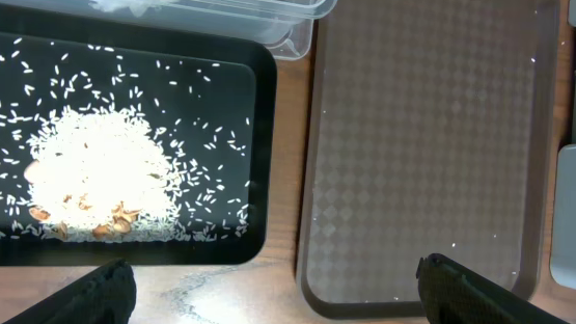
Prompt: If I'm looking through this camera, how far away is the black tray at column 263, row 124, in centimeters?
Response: 31.5 cm.

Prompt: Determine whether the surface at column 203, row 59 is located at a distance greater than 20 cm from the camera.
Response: Yes.

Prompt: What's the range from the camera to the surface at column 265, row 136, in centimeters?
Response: 31.4 cm.

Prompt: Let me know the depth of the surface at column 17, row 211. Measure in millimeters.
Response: 263 mm.

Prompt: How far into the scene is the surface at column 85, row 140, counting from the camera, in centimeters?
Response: 27.7 cm.

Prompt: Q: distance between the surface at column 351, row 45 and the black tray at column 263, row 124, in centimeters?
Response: 12.6 cm.

